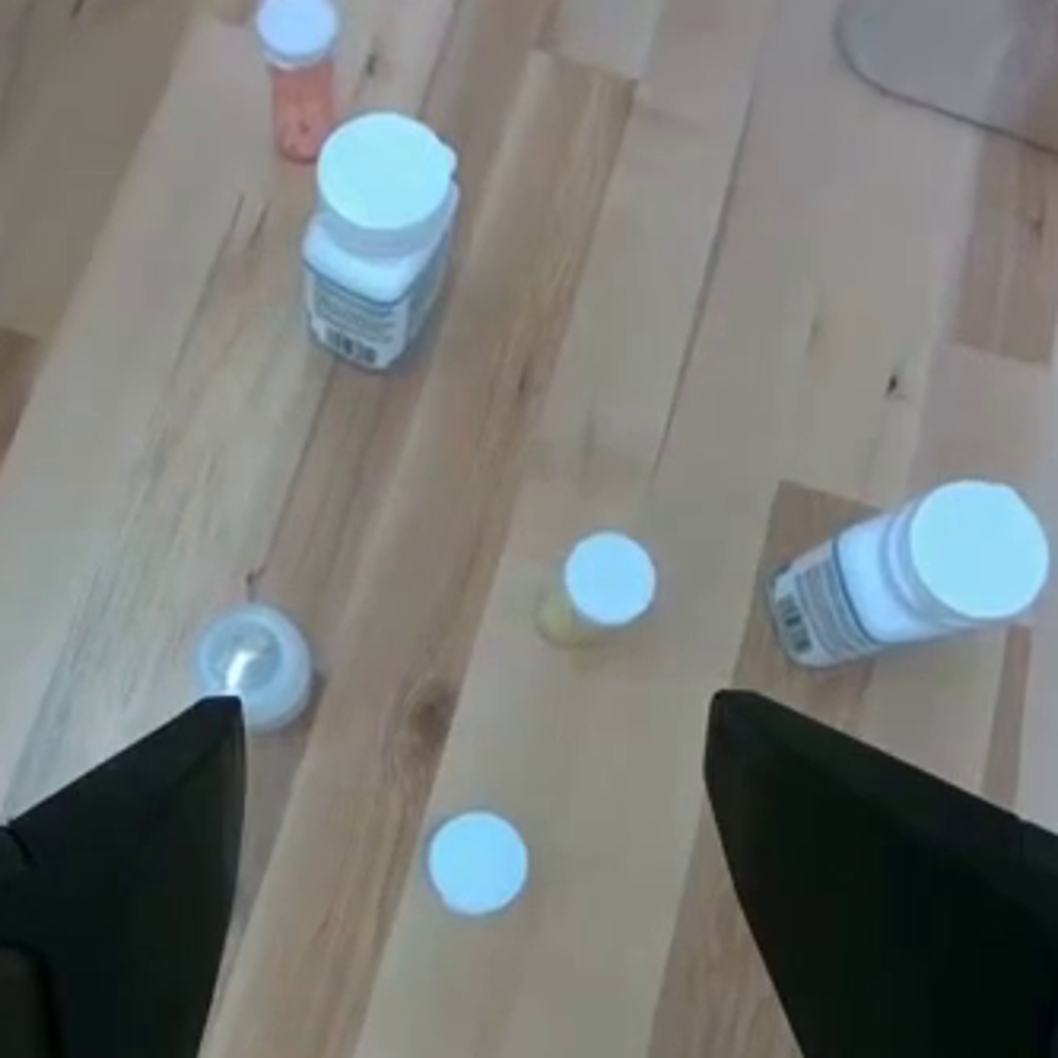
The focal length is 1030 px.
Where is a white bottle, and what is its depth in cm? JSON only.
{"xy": [932, 570], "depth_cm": 27.5}
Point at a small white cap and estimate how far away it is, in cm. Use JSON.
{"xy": [474, 849], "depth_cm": 27.3}
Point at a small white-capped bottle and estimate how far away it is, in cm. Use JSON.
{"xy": [602, 589], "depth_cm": 29.2}
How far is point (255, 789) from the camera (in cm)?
33.6
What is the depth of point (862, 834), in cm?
7.6
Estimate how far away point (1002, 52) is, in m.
0.41
